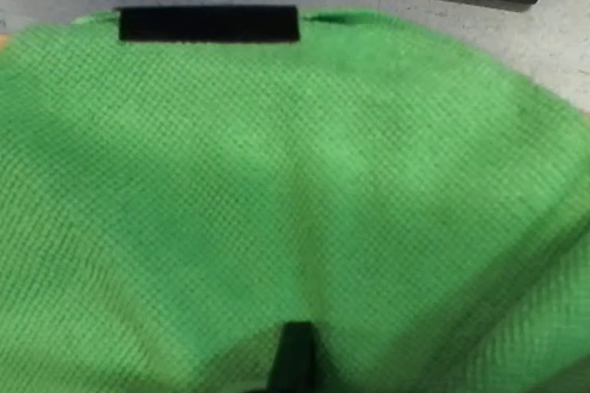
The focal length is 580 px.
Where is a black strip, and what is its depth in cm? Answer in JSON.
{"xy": [208, 24], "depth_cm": 15.4}
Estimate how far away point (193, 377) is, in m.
0.156
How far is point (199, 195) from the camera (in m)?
0.153
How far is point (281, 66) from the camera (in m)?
0.151
